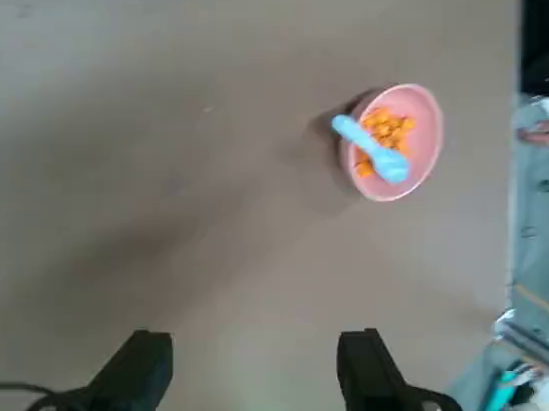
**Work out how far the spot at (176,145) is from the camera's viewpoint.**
38 cm

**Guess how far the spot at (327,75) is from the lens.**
44 cm

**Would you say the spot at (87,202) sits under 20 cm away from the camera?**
No

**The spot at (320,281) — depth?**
54 cm

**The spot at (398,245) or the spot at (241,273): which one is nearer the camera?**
The spot at (241,273)

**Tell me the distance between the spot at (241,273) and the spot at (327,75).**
25 cm

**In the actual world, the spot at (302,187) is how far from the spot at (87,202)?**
23 cm

